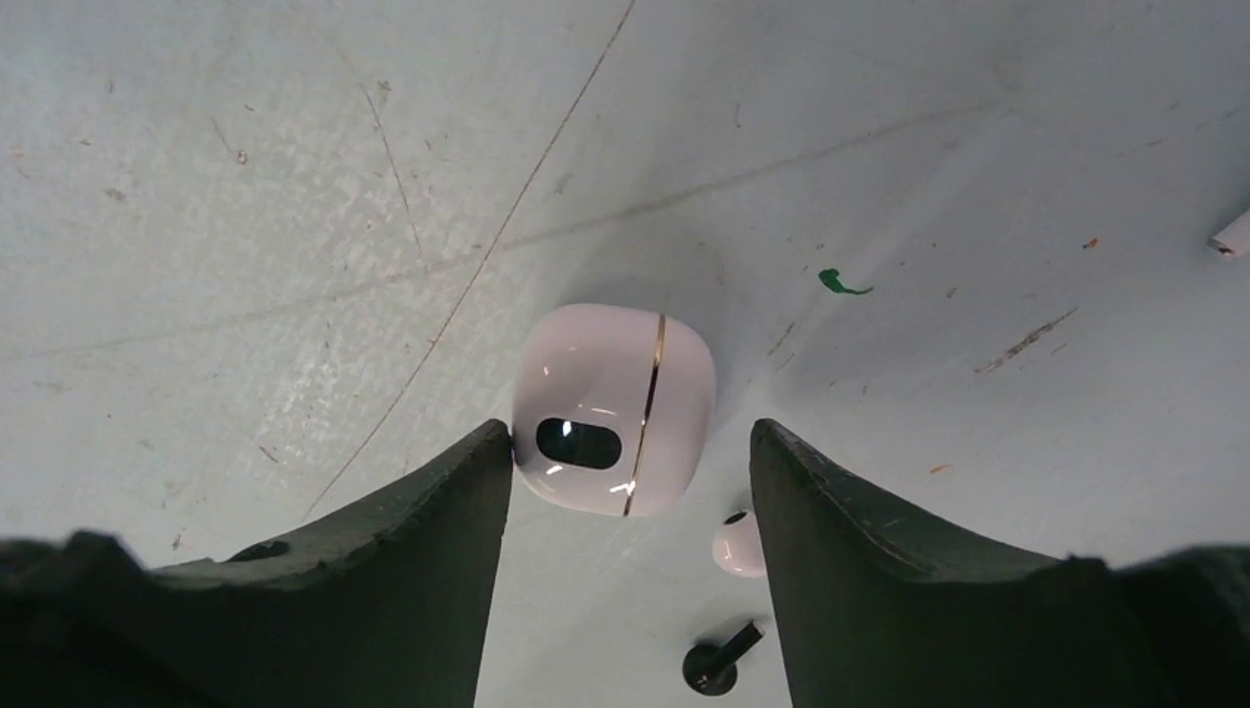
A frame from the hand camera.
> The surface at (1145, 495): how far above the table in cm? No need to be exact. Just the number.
0
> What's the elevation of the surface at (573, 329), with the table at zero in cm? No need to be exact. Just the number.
2
